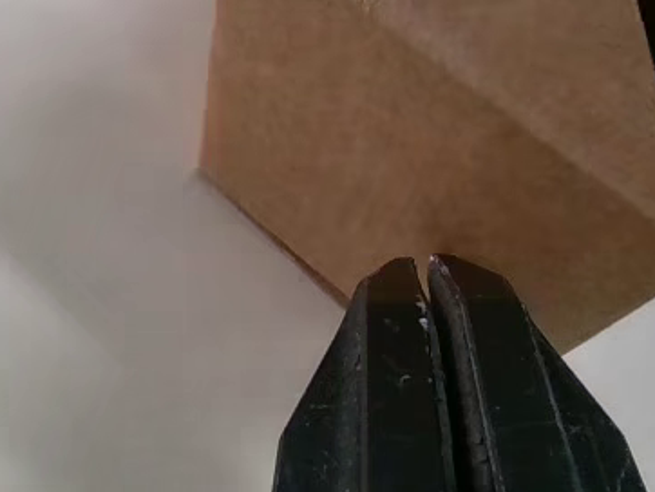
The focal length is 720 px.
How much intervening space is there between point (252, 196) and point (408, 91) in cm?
4.0

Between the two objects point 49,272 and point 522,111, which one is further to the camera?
point 49,272

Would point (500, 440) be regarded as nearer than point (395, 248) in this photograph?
Yes

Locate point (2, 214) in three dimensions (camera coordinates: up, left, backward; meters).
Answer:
(0.005, 0.049, -0.108)

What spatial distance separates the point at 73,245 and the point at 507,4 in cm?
7.2

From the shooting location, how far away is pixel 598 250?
0.269 ft

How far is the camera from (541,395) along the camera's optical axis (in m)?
0.064

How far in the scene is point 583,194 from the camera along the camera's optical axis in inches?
3.04

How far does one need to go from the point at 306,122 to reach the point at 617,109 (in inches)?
1.58

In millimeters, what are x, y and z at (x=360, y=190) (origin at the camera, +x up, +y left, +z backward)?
(8, -5, -99)

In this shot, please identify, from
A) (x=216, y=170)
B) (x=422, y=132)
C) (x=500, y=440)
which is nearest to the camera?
(x=500, y=440)

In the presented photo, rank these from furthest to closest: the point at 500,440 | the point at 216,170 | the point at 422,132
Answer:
1. the point at 216,170
2. the point at 422,132
3. the point at 500,440

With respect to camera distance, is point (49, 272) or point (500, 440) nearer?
point (500, 440)

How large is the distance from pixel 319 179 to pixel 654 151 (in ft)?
0.150

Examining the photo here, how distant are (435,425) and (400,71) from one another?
39 mm

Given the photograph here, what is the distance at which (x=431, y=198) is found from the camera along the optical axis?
9.1 cm

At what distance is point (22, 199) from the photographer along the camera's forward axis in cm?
11.0

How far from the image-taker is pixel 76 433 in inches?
3.86

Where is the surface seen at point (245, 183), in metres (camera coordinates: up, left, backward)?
(0.010, 0.013, -0.112)

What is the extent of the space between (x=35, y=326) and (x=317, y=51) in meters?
0.056

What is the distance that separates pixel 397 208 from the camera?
0.317ft

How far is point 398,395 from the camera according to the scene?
6.5 centimetres

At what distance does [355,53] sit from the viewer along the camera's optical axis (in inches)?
3.22
